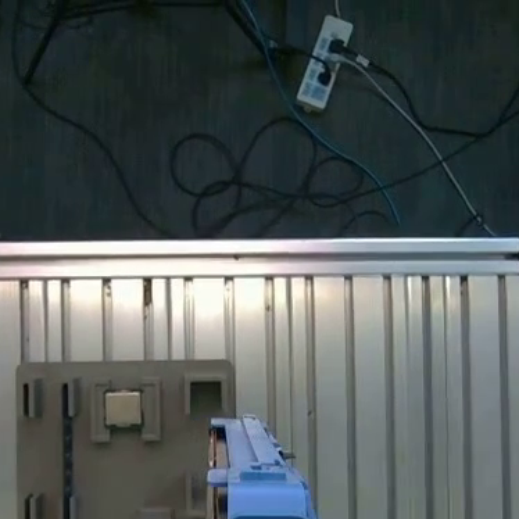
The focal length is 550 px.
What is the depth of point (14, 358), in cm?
53.2
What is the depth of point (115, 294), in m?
0.538
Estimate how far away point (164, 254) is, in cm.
54.0
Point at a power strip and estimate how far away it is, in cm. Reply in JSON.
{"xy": [322, 61], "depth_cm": 137.8}
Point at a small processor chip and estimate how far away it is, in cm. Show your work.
Location: (121, 405)
Edges: (123, 390), (123, 428)
Span in pixels = 428 - 390 = 38 px
True span ≈ 3.5 cm
Depth = focal length × true span / span in pixels = 550 × 3.5 / 38 = 50.7 cm
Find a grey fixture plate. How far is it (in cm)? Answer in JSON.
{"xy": [124, 469], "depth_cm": 52.8}
